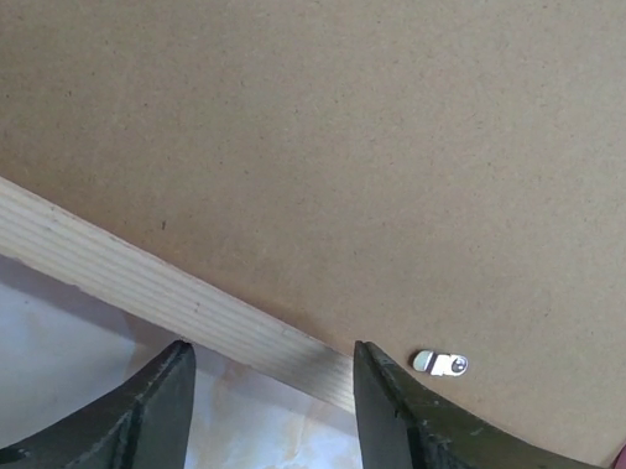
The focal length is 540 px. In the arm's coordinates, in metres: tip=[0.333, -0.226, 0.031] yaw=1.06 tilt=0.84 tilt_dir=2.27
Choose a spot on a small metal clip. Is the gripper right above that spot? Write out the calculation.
Small metal clip: at (441, 364)
Going straight down, the gripper lands at: (273, 356)
Error right in the picture ≈ 0.066 m
Error up in the picture ≈ -0.010 m
Picture right, in the arm's axes = (cos(yaw), sin(yaw)) = (cos(1.06), sin(1.06)) = (0.489, 0.872)
Picture up, in the arm's axes = (-sin(yaw), cos(yaw)) = (-0.872, 0.489)
Move = error right × picture right + error up × picture up = 0.066 × (0.489, 0.872) + (-0.010) × (-0.872, 0.489) = (0.041, 0.053) m
New position = tip + move = (0.333, -0.226) + (0.041, 0.053) = (0.374, -0.173) m
Distance to move = √(0.041² + 0.053²) = 0.067 m
Lined up (within 0.02 m)? 0.067 ≥ 0.02, so no
